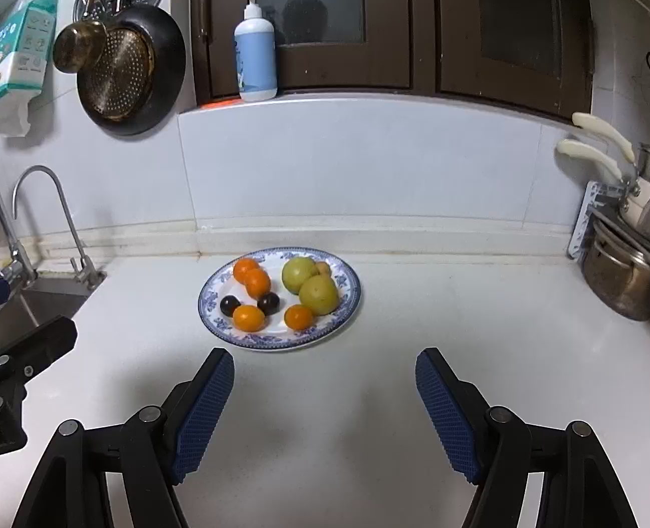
depth at the blue-patterned white plate @ (351, 304)	37.8 cm
greater camera distance (the spot at (153, 425), the white countertop @ (370, 424))	the white countertop @ (370, 424)
depth reading for the spot at (193, 206)	49.0 cm
depth to the spot at (441, 92)	43.3 cm
depth margin the spot at (496, 97) over the spot at (225, 417)	15.9 cm
the spot at (287, 328)/the spot at (72, 180) closer to camera	the spot at (287, 328)
estimated 3D distance, the white countertop @ (370, 424) to the spot at (225, 417)	13.8 cm
Euclidean distance the blue-patterned white plate @ (351, 304) to the spot at (496, 97)	43.3 cm
